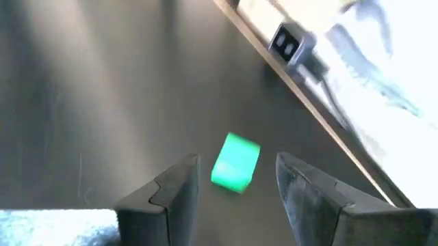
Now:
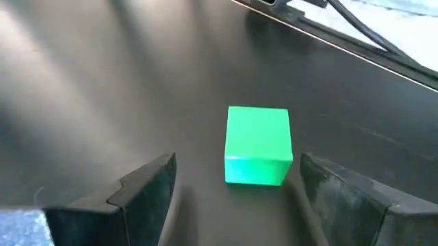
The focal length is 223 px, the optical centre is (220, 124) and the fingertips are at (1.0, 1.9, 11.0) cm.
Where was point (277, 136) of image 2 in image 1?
[248, 164]
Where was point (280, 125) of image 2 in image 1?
[252, 158]
